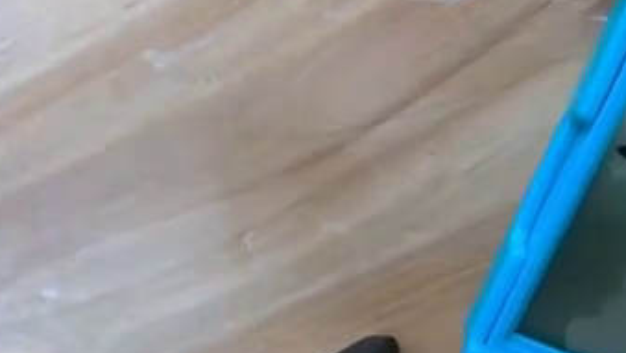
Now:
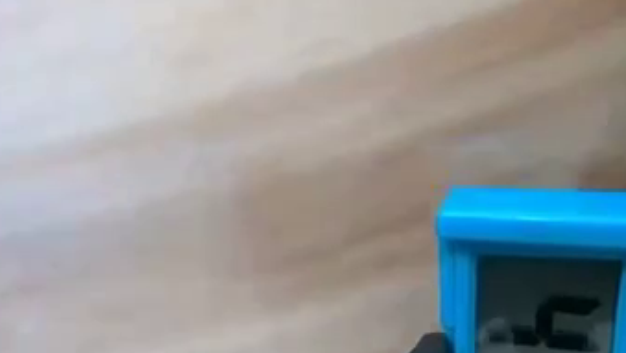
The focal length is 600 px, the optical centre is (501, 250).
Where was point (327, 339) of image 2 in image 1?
[356, 248]
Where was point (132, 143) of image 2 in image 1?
[108, 64]
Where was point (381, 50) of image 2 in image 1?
out of view
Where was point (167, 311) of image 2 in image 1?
[183, 248]
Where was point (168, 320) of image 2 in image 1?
[188, 258]
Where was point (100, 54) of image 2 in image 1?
out of view
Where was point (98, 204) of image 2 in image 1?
[90, 140]
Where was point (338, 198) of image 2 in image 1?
[335, 82]
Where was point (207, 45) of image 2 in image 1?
out of view
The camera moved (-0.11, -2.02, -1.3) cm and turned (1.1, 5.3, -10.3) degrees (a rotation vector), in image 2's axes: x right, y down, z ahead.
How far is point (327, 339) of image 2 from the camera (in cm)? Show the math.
In image 1: (356, 248)
Lens distortion: small
Corrected for the turn = (356, 248) rotated by (-1.1, -5.3, 10.3) degrees = (298, 228)
Shift in y = 228 - 339 = -111 px
Pixels from centre = 228 - 250 = -22 px
Depth = (focal length · move down - pixels from centre · move ahead) / shift = (600 · (-2.02) - (-22) · (-1.3)) / (-111) = (-1212 - 28.6) / (-111) = -1240.6 / (-111) = 11.2 cm
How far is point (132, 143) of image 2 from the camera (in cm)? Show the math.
In image 1: (108, 64)
Lens distortion: small
Corrected for the turn = (108, 64) rotated by (-1.1, -5.3, 10.3) degrees = (69, -11)
Shift in y = -11 - 143 = -154 px
Pixels from centre = -11 - 250 = -261 px
Depth = (focal length · move down - pixels from centre · move ahead) / shift = (600 · (-2.02) - (-261) · (-1.3)) / (-154) = (-1212 - 339.3) / (-154) = -1551.3 / (-154) = 10.1 cm
